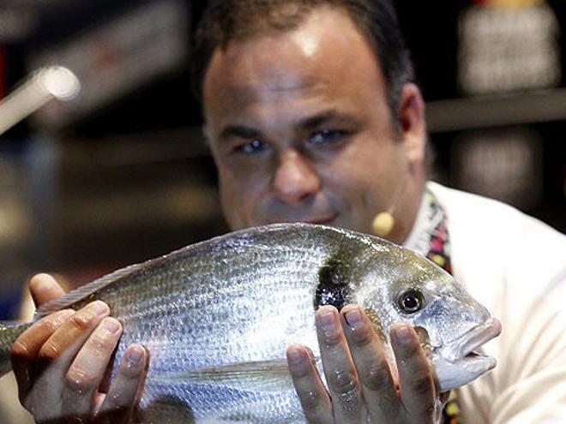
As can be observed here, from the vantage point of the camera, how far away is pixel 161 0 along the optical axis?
571 cm

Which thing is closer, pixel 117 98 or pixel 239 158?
pixel 239 158

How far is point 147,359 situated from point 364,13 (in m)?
0.93

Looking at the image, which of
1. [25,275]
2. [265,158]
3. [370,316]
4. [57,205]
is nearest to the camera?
[370,316]

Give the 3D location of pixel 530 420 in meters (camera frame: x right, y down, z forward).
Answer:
(0.45, 0.38, 1.97)

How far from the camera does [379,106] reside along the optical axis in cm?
221

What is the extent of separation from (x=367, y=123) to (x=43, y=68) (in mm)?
3920

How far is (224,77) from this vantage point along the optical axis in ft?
7.16

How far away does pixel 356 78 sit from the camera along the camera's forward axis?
7.04ft

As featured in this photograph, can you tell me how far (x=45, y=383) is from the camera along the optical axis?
1.71 meters

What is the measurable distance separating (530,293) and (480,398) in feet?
0.77

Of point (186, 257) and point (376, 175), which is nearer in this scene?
point (186, 257)

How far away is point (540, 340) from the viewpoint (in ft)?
6.69

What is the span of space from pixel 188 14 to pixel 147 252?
189cm

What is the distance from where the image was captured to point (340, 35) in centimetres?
213

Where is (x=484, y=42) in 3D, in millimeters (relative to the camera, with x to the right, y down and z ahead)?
(1096, -926, 5895)

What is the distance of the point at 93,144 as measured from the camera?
7.06 meters

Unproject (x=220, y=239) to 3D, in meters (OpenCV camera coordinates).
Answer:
(-0.10, 0.04, 1.69)

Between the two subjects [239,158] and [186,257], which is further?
[239,158]

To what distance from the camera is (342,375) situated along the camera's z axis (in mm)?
1583

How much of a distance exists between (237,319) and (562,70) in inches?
176

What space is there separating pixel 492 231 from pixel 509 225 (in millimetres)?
37

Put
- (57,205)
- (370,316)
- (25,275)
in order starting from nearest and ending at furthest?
(370,316) → (25,275) → (57,205)
